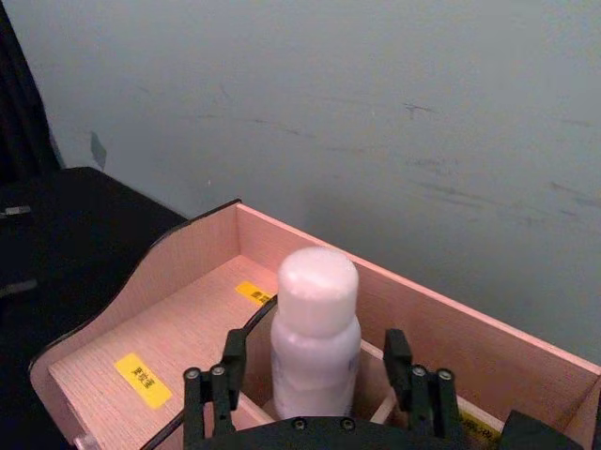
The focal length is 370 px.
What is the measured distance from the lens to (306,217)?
0.41m

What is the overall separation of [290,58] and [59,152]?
2.456 ft

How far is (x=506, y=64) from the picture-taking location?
0.764 feet

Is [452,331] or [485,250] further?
[485,250]

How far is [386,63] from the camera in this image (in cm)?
28.2

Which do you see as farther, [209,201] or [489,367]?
[209,201]

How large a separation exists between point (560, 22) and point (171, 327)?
1.039ft

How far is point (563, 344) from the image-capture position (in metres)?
0.28

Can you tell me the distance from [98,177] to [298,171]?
19.49 inches

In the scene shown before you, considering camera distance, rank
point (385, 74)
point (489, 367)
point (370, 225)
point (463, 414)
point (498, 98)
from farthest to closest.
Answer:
point (370, 225)
point (385, 74)
point (498, 98)
point (489, 367)
point (463, 414)

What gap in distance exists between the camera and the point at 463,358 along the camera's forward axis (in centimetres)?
22.8

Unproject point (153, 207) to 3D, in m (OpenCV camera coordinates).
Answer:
(-0.237, -0.029, 0.605)

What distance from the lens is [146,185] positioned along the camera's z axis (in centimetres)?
63.1

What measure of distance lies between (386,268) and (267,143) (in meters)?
0.18

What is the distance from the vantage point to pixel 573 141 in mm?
227

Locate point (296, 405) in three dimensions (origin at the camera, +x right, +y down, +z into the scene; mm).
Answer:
(-1, 90, 184)

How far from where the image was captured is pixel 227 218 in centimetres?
32.4

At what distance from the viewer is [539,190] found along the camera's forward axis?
251mm

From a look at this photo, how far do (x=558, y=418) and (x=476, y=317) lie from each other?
0.223 feet

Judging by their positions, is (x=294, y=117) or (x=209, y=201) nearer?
(x=294, y=117)

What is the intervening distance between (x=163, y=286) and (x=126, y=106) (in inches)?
15.22

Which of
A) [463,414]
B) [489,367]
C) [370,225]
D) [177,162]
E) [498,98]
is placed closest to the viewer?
[463,414]

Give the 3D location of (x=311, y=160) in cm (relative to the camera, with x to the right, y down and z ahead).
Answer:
(1.3, -6.5, 37.1)
